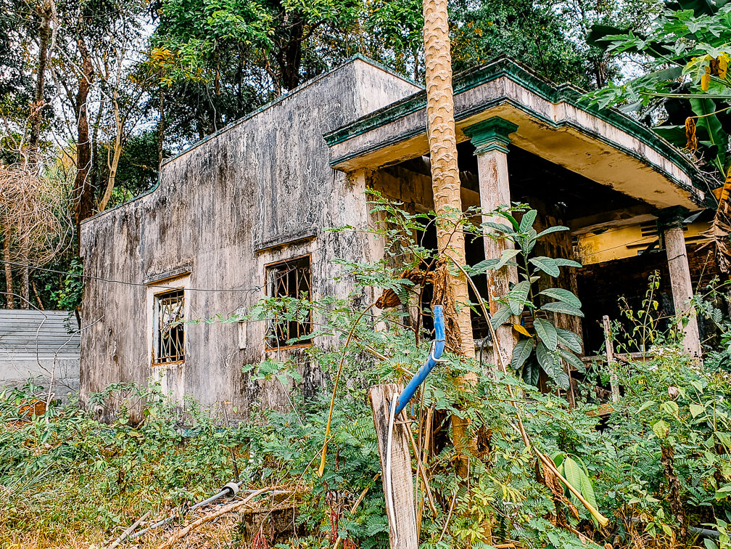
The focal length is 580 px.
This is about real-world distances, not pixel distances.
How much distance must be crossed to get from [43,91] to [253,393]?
42.8 ft

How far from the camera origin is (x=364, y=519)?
9.96ft

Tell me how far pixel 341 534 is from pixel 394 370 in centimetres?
89

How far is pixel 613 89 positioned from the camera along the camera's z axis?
5189 millimetres

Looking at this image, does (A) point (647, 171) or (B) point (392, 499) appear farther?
(A) point (647, 171)

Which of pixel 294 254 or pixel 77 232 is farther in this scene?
pixel 77 232

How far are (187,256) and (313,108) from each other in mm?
3284

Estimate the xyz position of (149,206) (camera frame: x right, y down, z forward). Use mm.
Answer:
(-3670, -1161, 10078)

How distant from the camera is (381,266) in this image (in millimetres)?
3270

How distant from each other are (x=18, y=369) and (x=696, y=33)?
47.0 ft

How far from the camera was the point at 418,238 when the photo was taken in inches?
300

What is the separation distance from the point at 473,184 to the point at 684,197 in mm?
2757

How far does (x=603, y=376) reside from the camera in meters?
3.93

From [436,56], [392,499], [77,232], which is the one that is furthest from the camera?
[77,232]

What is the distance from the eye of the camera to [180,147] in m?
18.8

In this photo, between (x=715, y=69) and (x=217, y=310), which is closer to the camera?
(x=715, y=69)

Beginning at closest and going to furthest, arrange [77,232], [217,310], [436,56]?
[436,56], [217,310], [77,232]

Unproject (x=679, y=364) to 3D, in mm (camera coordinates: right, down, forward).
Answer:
(1932, 550, 3533)

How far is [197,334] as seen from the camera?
333 inches

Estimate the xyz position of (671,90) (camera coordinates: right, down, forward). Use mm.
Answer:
(4334, -2601, 8024)

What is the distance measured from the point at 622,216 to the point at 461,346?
689cm

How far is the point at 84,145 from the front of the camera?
630 inches

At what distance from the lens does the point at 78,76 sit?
1540 cm
